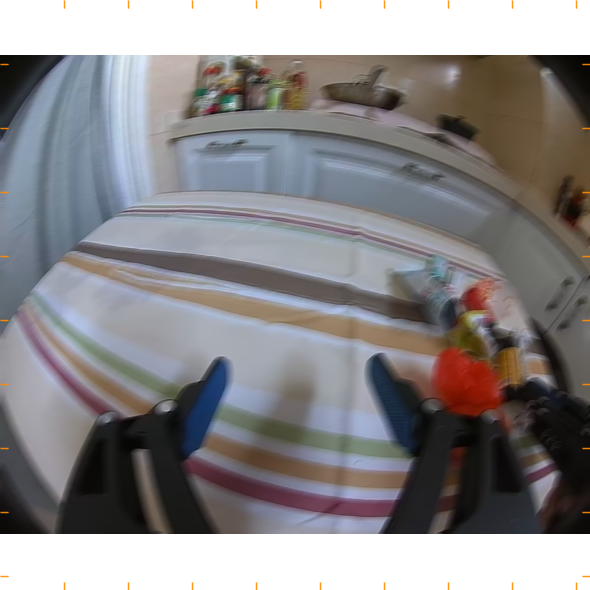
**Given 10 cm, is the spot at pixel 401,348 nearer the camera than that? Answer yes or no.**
no

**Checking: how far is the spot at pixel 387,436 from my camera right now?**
Looking through the camera, the spot at pixel 387,436 is about 11.8 cm away.

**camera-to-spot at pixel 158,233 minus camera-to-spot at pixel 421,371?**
Depth-wise, the spot at pixel 158,233 exceeds the spot at pixel 421,371 by 11.9 cm.

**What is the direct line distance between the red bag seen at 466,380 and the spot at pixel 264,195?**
A string stretched from the red bag seen at 466,380 to the spot at pixel 264,195 would measure 40.9 cm.

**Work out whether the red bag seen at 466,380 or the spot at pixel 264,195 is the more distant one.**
Between the red bag seen at 466,380 and the spot at pixel 264,195, the more distant from the lens is the spot at pixel 264,195.

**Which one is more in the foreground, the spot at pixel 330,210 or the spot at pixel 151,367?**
Comparing how far the spot at pixel 330,210 and the spot at pixel 151,367 are from the camera, the nearer is the spot at pixel 151,367.

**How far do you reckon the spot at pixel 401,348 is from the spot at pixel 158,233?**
A string stretched from the spot at pixel 401,348 to the spot at pixel 158,233 would measure 33.6 cm.

